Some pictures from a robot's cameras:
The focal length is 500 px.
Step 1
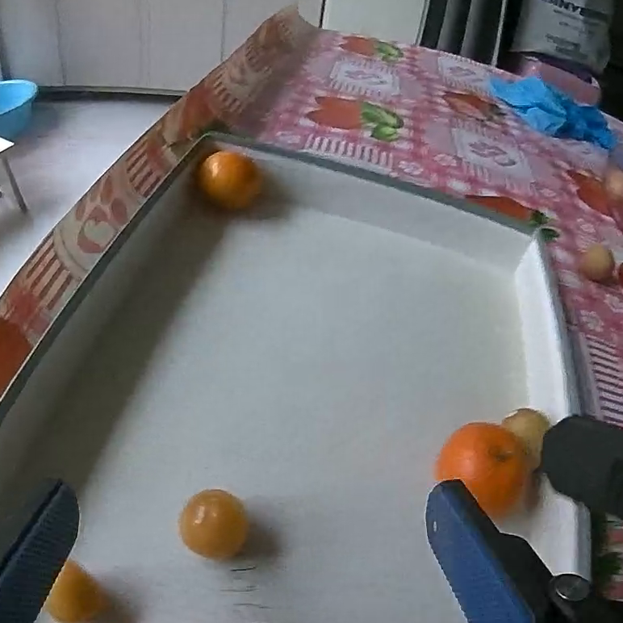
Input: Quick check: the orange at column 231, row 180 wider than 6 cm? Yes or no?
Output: no
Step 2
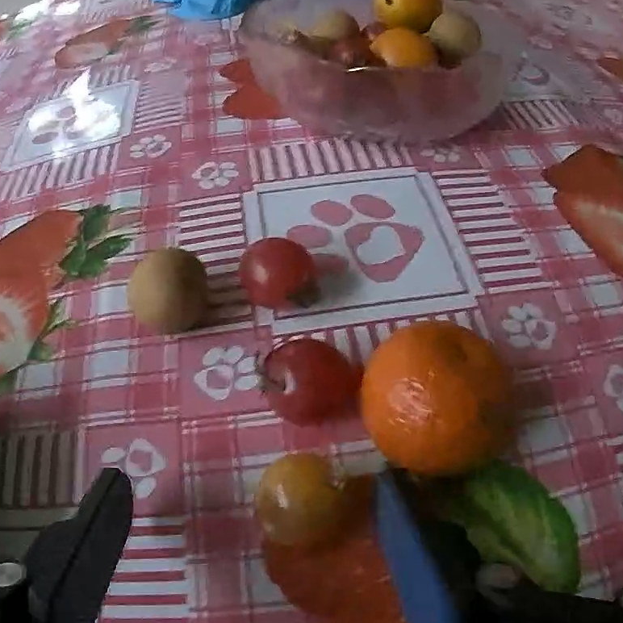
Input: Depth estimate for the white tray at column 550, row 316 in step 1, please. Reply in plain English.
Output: The camera depth at the white tray at column 550, row 316 in step 1 is 21.7 cm.
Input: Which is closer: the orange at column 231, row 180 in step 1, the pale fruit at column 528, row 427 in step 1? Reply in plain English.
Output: Comparing how far the orange at column 231, row 180 in step 1 and the pale fruit at column 528, row 427 in step 1 are from the camera, the nearer is the pale fruit.
